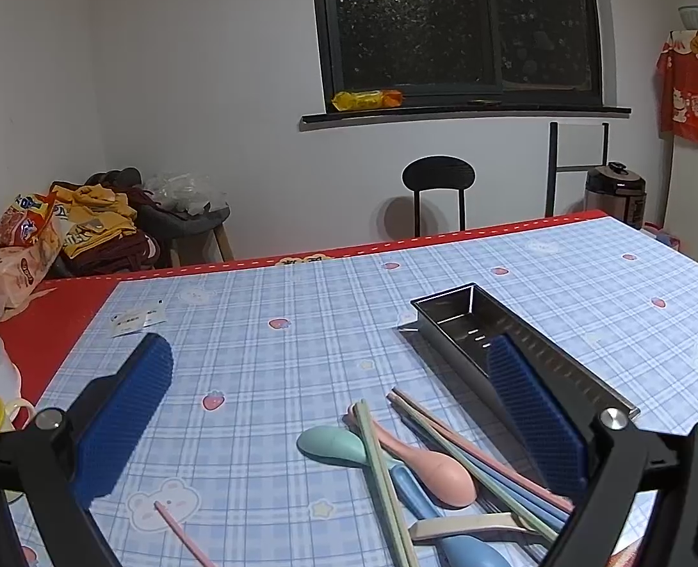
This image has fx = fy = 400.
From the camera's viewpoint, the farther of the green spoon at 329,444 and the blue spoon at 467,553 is the green spoon.
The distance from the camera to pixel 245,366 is 0.458 m.
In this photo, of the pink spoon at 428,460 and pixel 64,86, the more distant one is pixel 64,86.
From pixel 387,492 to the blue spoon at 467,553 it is 0.085 m.
